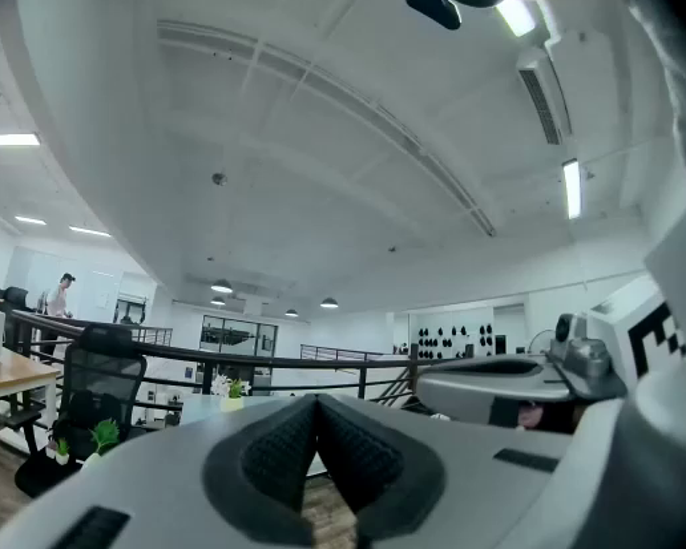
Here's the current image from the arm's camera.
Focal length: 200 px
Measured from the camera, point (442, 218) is 142.2 in away.
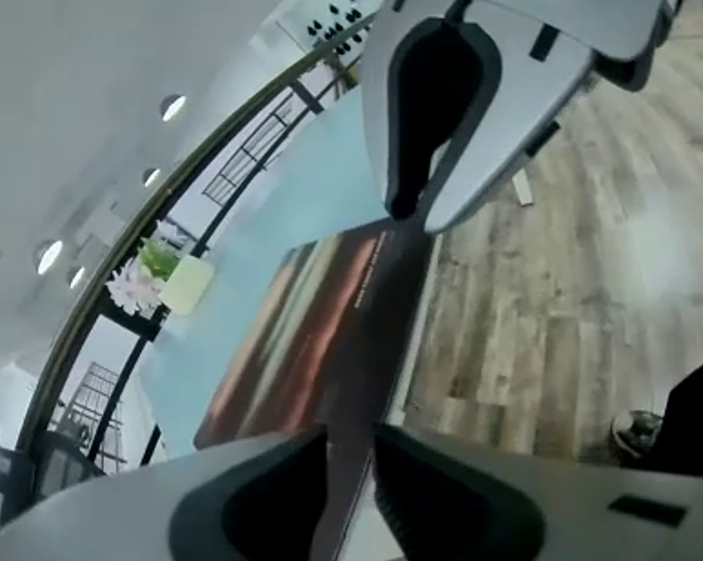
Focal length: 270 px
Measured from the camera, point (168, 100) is 137.4 in away.
